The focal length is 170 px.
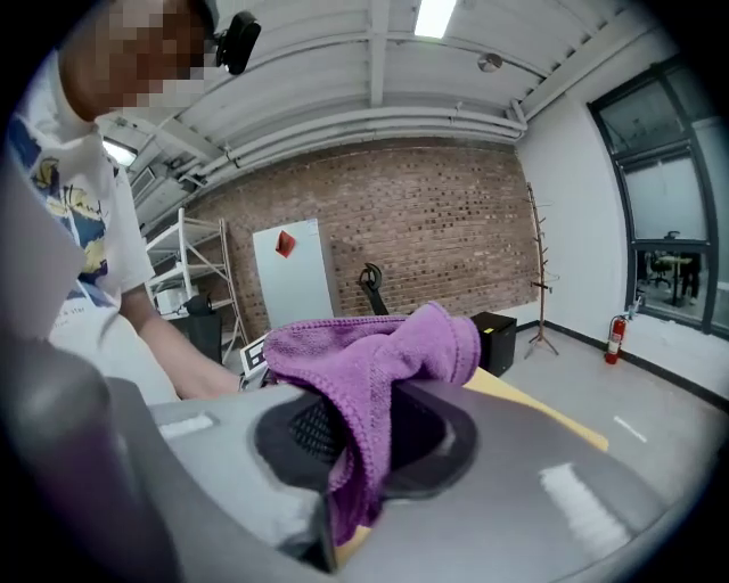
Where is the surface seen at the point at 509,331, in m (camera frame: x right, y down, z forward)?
(1.167, 0.352, 1.172)

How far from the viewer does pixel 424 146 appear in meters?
1.537

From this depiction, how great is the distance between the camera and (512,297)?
1.757 metres

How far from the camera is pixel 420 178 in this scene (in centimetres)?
159.8

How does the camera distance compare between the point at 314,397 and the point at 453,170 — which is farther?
the point at 453,170

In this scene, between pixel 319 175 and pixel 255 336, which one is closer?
pixel 319 175

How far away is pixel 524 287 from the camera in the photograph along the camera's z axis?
5.680ft

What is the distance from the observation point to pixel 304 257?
3.730ft

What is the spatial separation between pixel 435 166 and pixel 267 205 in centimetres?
188.2

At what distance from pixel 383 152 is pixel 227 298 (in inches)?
95.72

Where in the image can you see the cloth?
[375,353]

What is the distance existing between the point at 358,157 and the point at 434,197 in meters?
0.910

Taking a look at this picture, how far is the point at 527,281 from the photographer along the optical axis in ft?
5.639

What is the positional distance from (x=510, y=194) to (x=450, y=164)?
2.761 feet

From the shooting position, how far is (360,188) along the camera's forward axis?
161.8 centimetres

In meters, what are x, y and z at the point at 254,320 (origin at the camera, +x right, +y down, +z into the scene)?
(-1.329, 0.366, 1.794)

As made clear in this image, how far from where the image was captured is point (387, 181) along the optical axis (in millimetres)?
1608
